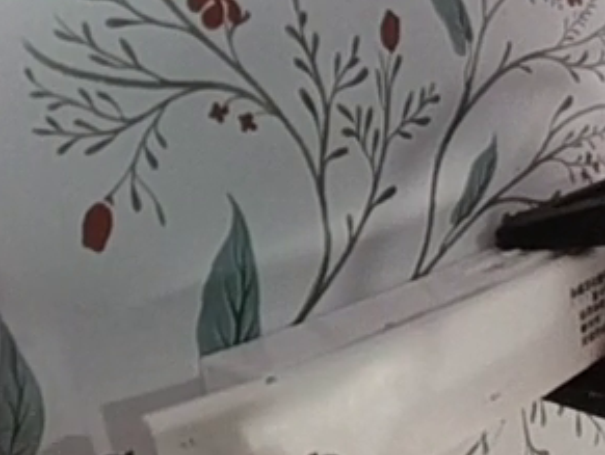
From the camera's viewpoint, the closer of point <601, 395> and point <240, 67> is point <240, 67>.
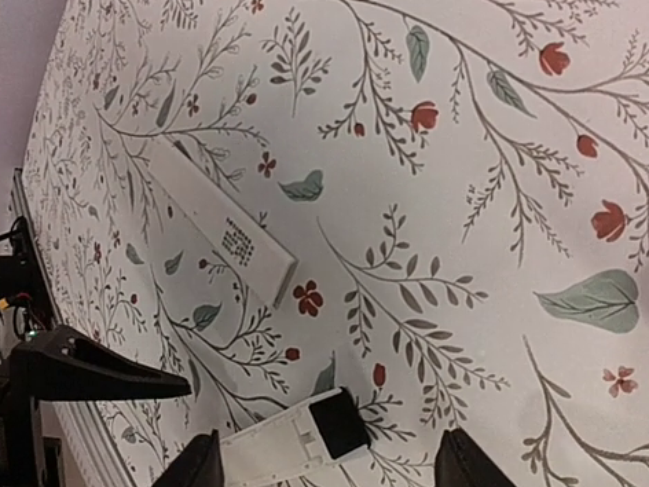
From the camera's viewpoint, the closer of point <256, 85> and point <323, 6> is point <323, 6>.
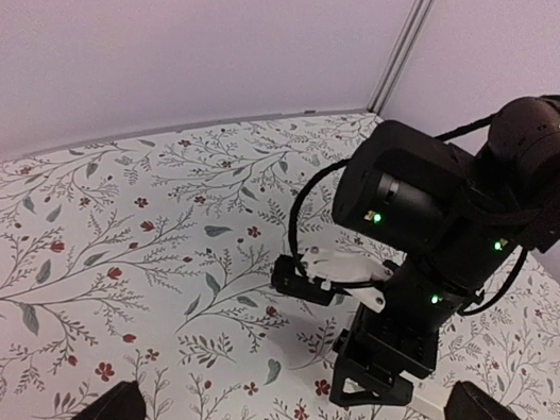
From the camera's viewpoint, the closer of point <77, 410> and point <511, 250> is point <511, 250>.
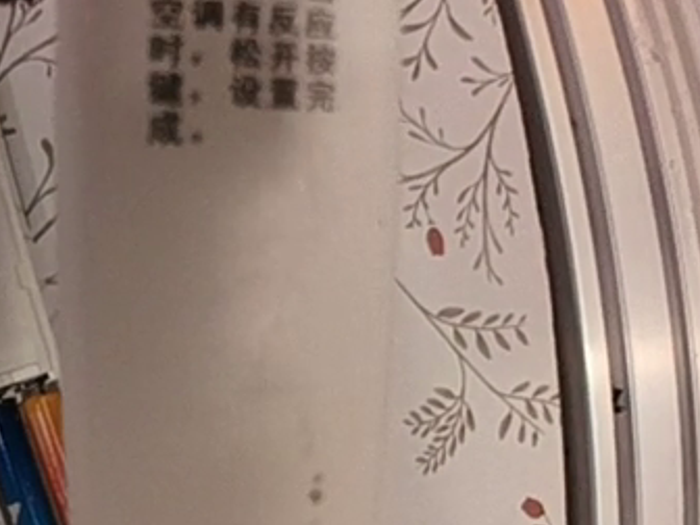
From the camera's viewpoint, the closer of point <526, 194> and point <34, 255> is point <34, 255>.
